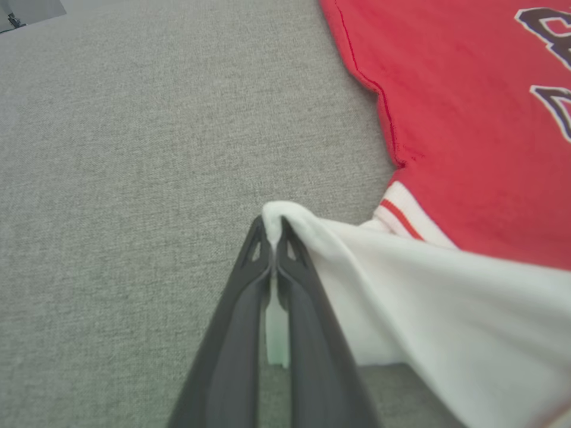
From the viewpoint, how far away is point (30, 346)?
97 mm

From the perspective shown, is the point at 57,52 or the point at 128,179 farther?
the point at 57,52

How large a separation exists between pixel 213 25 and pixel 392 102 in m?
0.14

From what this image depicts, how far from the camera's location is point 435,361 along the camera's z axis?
9.5 centimetres

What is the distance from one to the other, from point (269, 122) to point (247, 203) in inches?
1.88

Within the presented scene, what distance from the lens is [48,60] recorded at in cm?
18.7

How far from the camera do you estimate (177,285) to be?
10.6 centimetres

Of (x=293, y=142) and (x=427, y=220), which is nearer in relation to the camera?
(x=427, y=220)

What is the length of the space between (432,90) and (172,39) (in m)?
0.17

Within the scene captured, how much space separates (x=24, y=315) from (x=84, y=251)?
0.03m

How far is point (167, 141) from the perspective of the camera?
14.0 centimetres

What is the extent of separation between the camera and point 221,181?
12.8cm

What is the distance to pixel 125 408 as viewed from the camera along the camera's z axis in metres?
0.09

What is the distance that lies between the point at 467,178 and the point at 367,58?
85 millimetres

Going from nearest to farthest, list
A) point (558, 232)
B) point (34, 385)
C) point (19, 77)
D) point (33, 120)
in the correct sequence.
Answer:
1. point (34, 385)
2. point (558, 232)
3. point (33, 120)
4. point (19, 77)

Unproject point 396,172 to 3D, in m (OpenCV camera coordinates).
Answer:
(0.047, -0.018, 0.126)

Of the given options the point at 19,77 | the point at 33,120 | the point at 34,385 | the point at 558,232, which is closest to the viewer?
the point at 34,385

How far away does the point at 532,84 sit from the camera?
5.91 inches

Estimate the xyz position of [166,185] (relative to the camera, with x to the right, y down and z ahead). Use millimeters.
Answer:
(-54, -13, 127)

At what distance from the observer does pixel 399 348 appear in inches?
3.84

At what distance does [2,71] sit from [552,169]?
0.34 meters

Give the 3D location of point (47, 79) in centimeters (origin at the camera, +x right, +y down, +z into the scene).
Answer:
(-15.8, -8.9, 17.3)

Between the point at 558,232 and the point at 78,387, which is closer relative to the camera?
the point at 78,387
